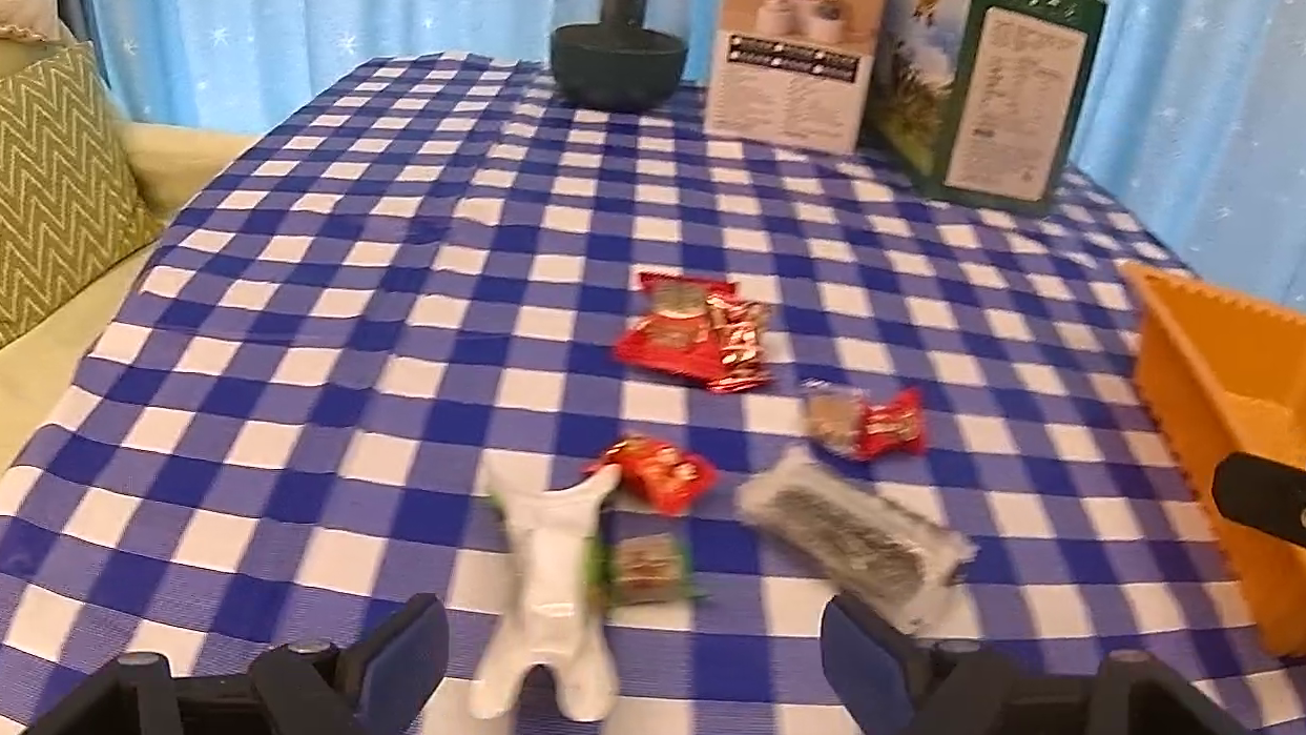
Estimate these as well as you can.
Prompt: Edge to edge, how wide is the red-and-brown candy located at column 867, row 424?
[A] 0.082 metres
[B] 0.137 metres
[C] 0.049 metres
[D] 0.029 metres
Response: D

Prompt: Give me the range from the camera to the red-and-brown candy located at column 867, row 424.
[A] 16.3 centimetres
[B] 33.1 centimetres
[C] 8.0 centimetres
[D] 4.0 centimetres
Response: B

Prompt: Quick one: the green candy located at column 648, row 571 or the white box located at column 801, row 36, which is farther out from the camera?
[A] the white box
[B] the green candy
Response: A

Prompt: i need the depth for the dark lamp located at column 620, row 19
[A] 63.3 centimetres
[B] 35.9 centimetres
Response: A

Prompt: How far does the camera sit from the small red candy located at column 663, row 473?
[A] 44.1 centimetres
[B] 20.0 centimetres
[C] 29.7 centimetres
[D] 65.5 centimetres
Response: C

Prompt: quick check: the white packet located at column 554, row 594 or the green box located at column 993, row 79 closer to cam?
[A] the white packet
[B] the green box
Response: A

